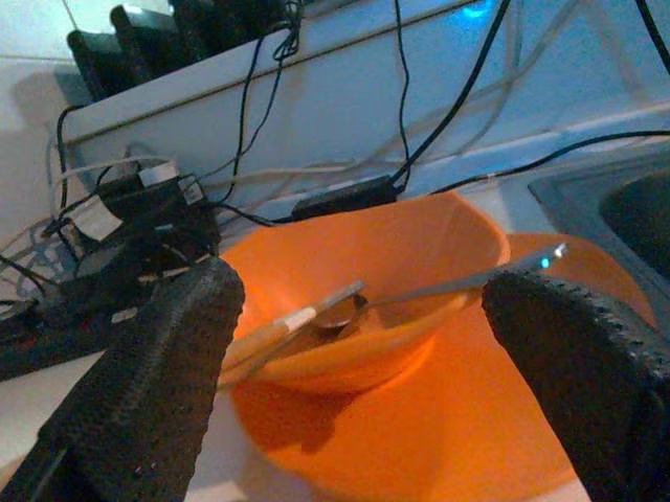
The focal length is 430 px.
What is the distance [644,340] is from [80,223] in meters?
0.560

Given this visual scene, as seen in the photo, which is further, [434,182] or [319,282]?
[434,182]

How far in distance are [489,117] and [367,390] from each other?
15.36 inches

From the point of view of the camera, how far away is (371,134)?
52.3 cm

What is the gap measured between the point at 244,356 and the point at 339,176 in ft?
1.358

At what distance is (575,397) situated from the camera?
2.89 inches

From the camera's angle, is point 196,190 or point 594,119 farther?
point 196,190

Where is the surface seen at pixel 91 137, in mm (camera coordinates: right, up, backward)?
(-367, 172, -629)

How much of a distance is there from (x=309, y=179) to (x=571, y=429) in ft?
1.697

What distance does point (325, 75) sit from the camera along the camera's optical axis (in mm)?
504

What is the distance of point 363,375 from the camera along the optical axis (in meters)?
0.192

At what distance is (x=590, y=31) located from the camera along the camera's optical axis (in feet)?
1.404

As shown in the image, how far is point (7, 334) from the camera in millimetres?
396

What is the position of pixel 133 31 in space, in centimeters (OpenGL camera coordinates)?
(-28.4, 30.8, -58.5)

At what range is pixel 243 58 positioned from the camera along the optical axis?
511 millimetres

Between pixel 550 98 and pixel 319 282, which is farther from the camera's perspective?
pixel 550 98

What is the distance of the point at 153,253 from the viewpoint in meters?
0.490
